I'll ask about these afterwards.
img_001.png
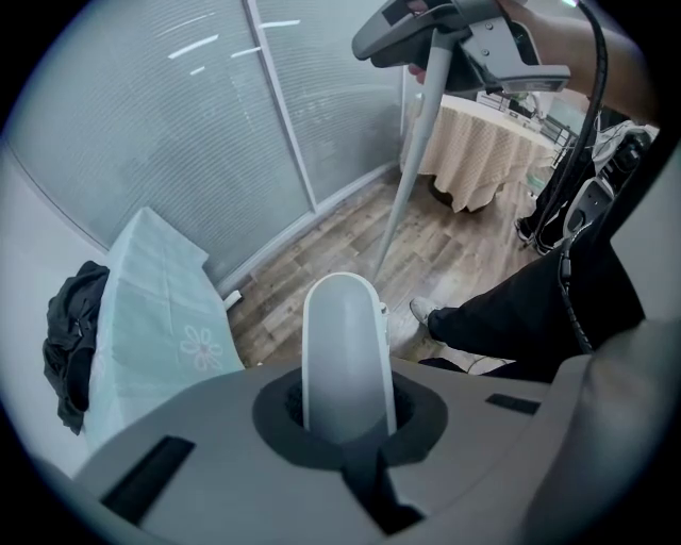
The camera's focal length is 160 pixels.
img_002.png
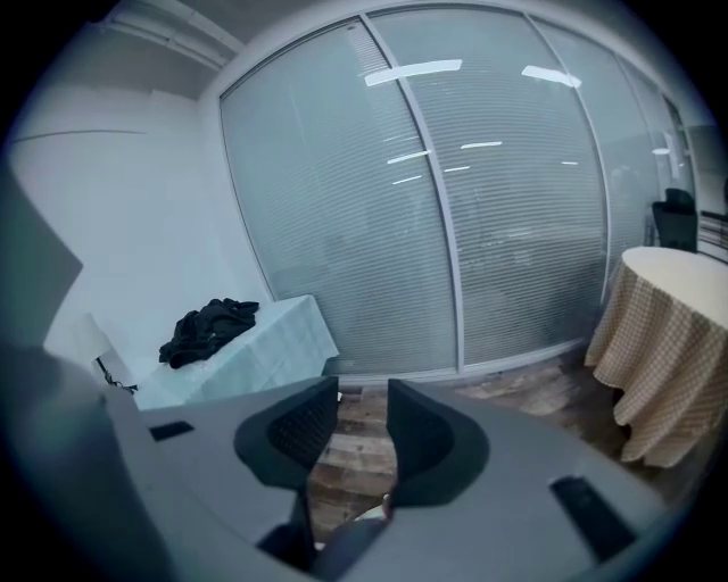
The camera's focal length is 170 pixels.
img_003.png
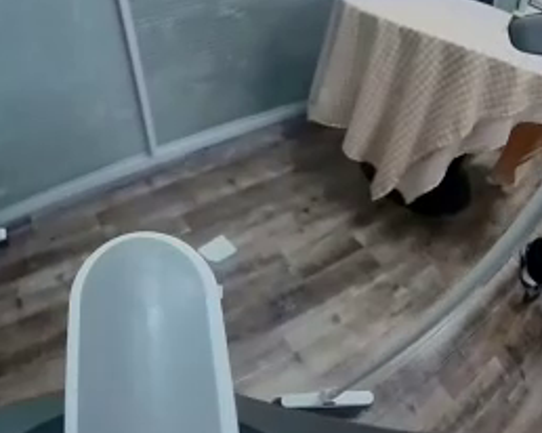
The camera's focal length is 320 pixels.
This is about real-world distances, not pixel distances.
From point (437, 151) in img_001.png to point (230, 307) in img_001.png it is 158.3 centimetres.
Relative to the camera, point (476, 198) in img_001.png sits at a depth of 76.2 centimetres.
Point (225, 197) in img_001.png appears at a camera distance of 67.8 centimetres.
